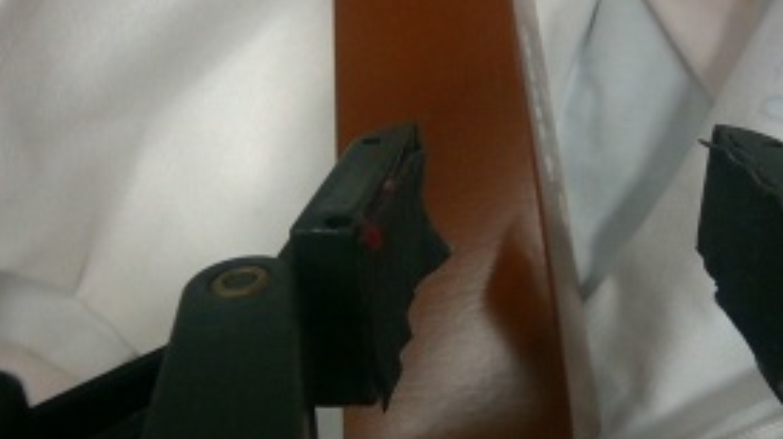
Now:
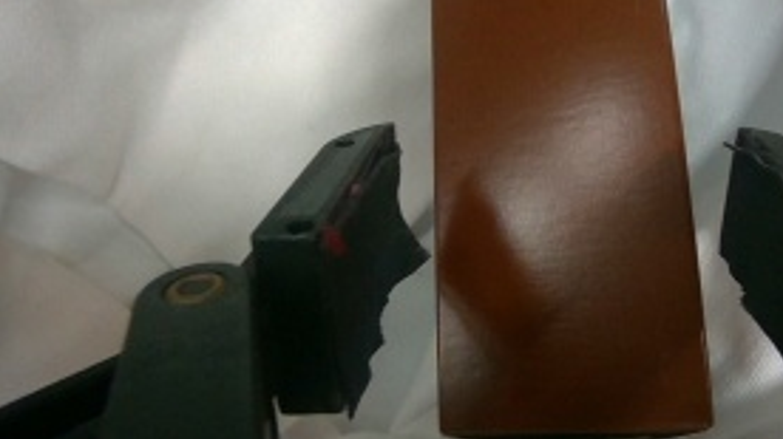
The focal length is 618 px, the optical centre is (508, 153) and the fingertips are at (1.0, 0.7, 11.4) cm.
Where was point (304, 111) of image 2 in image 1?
[250, 200]
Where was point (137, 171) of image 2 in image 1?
[102, 264]
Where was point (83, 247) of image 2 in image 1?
[52, 338]
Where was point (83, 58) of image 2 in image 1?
[48, 166]
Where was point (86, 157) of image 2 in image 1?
[53, 254]
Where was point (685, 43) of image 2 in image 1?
[589, 108]
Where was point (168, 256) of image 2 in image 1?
[133, 341]
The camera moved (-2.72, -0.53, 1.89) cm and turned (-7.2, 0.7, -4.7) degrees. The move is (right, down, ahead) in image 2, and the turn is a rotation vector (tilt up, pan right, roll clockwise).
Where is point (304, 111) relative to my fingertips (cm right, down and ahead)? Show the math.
In image 1: (250, 200)
Lens distortion: small
Without the rotation = (250, 200) rotated by (7.2, -0.7, 4.7) degrees = (241, 101)
Disparity in x = 241 - 304 = -63 px
Pixels from centre = 241 - 508 = -267 px
Depth = (focal length * move right - pixels from centre * move ahead) / disparity = (618 * (-2.72) - (-267) * 1.89) / (-63) = (-1680.96 - (-504.63)) / (-63) = -1176.33 / (-63) = 18.7 cm
Right of the camera = (x - centre x) * depth / focal length = (304 - 508) * 18.7 / 618 = -6.2 cm
Down from the camera = (y - centre y) * depth / focal length = (111 - 153) * 18.7 / 618 = -1.3 cm
Offset = (right, down, depth) - fingertips = (-6.2, -1.3, 18.7) - (1.0, 0.7, 11.4) = (-7.2, -2.0, 7.3) cm
Would closing now pinch that exact spot? no
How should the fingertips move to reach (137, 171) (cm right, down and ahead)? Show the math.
In image 1: (102, 264)
Lens distortion: small
Without the rotation = (102, 264) rotated by (7.2, -0.7, 4.7) degrees = (91, 152)
Disparity in x = 91 - 137 = -46 px
Pixels from centre = 91 - 508 = -417 px
Depth = (focal length * move right - pixels from centre * move ahead) / disparity = (618 * (-2.72) - (-417) * 1.89) / (-46) = (-1680.96 - (-788.13)) / (-46) = -892.83 / (-46) = 19.4 cm
Right of the camera = (x - centre x) * depth / focal length = (137 - 508) * 19.4 / 618 = -11.6 cm
Down from the camera = (y - centre y) * depth / focal length = (171 - 153) * 19.4 / 618 = 0.6 cm
Offset = (right, down, depth) - fingertips = (-11.6, 0.6, 19.4) - (1.0, 0.7, 11.4) = (-12.6, -0.1, 8.0) cm
Would closing now pinch that exact spot? no
